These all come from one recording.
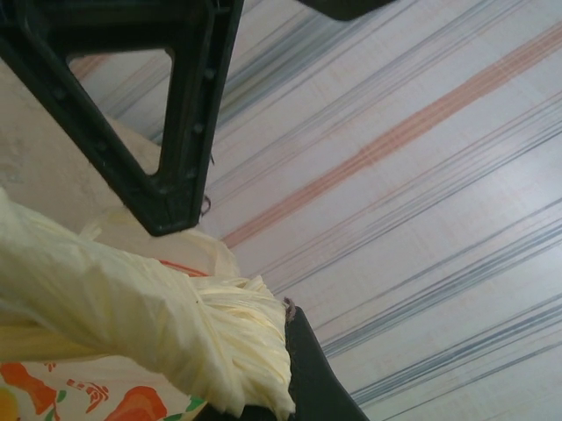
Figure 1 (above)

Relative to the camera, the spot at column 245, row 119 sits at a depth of 779 mm.
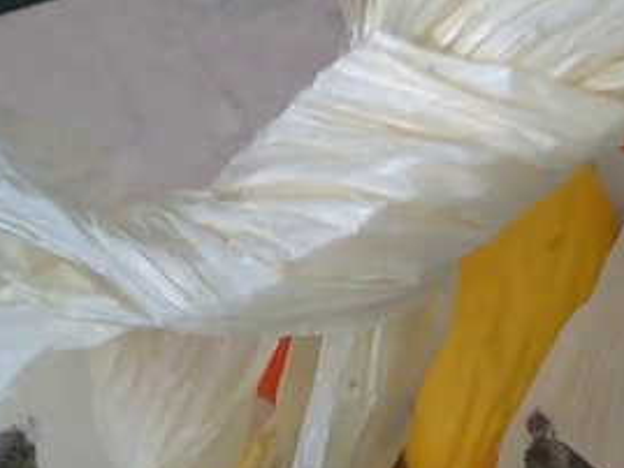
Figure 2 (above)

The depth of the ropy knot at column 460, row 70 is 93 mm.
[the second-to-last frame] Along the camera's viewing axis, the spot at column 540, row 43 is 579 mm out.
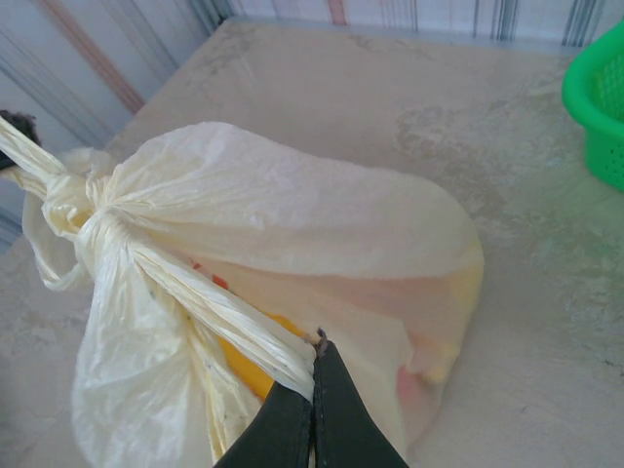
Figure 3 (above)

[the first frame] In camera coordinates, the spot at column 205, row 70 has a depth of 96 mm.
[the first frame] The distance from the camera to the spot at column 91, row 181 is 484 mm.
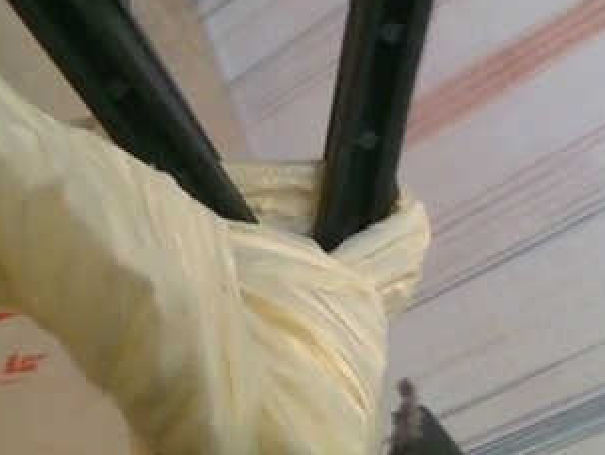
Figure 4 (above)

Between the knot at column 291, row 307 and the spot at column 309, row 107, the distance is 650 mm.
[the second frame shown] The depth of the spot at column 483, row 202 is 97 mm.
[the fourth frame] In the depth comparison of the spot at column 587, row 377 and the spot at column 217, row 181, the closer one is the spot at column 217, row 181.
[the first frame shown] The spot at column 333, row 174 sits 661 mm from the camera.
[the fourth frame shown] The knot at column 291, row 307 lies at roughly 90 mm from the camera.
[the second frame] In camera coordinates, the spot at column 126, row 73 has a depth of 473 mm.
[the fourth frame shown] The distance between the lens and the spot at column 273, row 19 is 766 mm.
